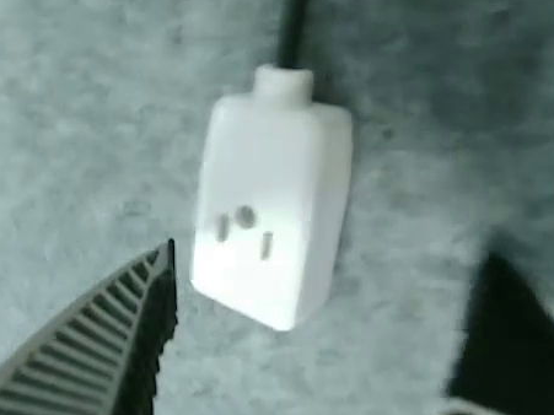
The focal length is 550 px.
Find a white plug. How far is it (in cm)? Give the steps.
Position in the image: (275, 171)
Endpoints: (252, 318), (293, 70)
Size in pixels = sqrt((293 - 252)^2 + (318 - 70)^2) = 251 px
Real size: about 6.2 cm
Depth = focal length * real size / size in pixels = 550 * 6.2 / 251 = 13.6 cm
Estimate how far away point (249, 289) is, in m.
0.138
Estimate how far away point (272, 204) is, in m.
0.128
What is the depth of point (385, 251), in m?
0.133
